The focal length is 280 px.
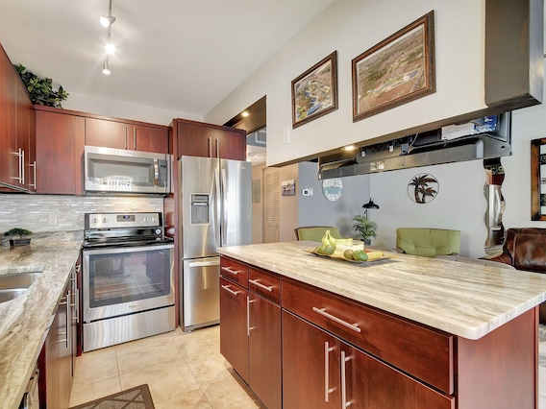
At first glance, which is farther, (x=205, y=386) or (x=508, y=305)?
(x=205, y=386)

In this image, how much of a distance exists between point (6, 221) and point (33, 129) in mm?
971

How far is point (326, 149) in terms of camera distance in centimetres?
202

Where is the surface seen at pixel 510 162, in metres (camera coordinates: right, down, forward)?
(3.26, -0.57, 3.97)

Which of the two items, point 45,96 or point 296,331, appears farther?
point 45,96

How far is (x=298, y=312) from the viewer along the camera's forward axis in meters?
1.36

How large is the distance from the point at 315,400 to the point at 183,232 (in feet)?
6.41

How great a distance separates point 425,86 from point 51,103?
3203mm

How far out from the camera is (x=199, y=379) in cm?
201

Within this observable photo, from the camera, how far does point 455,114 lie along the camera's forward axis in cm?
134

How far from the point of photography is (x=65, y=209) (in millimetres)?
2871

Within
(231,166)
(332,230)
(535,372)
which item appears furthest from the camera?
(332,230)

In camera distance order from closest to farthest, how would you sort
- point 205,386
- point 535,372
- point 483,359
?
point 483,359, point 535,372, point 205,386

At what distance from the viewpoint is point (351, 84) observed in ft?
5.98

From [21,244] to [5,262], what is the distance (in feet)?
2.84

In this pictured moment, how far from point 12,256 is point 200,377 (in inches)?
60.2

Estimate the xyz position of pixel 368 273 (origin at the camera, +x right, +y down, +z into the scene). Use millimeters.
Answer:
(455, 329, 1351)

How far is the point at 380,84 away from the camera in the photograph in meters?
1.64

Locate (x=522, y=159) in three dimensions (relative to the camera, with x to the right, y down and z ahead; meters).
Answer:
(3.35, -0.60, 3.90)

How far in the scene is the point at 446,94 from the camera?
136cm

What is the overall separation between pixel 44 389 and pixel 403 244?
482cm

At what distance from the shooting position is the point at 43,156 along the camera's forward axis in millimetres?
2537

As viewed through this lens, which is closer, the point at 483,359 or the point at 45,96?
the point at 483,359
